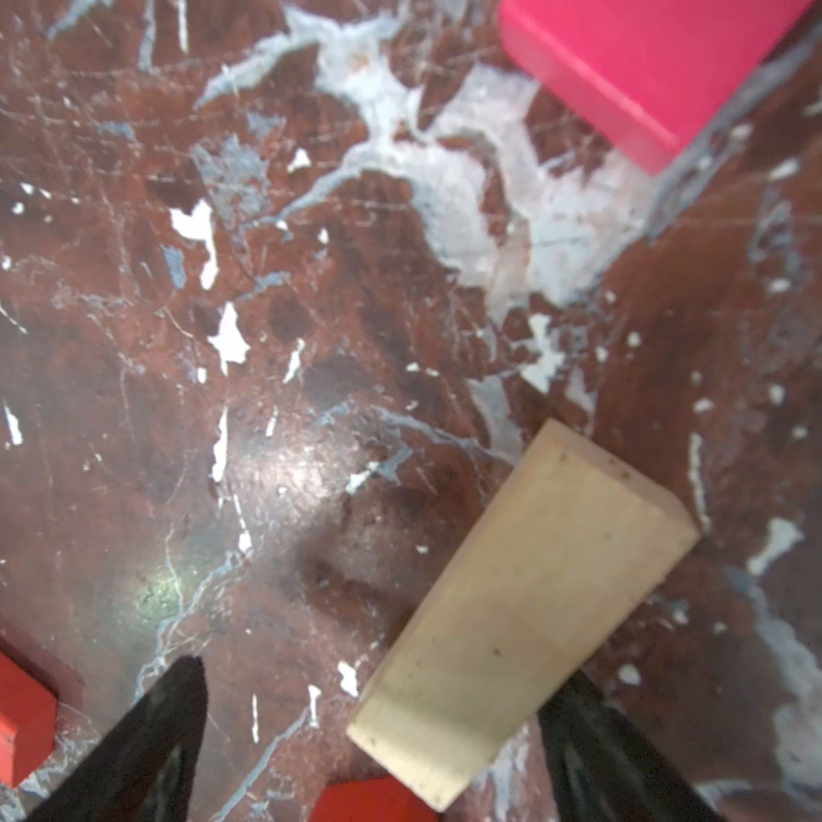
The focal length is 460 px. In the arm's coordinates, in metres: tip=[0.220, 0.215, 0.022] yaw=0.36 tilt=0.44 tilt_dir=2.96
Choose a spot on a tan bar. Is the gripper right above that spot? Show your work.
Tan bar: at (522, 612)
Spot straight below the gripper: (365, 669)
Gap right in the image ≈ 0.030 m
Gap up in the image ≈ 0.022 m
Image right, in the arm's axes = (cos(yaw), sin(yaw)) = (cos(0.36), sin(0.36)) = (0.936, 0.352)
Image up, in the arm's axes = (-sin(yaw), cos(yaw)) = (-0.352, 0.936)
Move = gap right × image right + gap up × image up = 0.030 × (0.936, 0.352) + 0.022 × (-0.352, 0.936) = (0.020, 0.031) m
Goal = tip + move = (0.220, 0.215) + (0.020, 0.031) = (0.240, 0.246) m
Length of the move = √(0.020² + 0.031²) = 0.037 m
Lined up (within 0.02 m)? 0.037 ≥ 0.02, so no
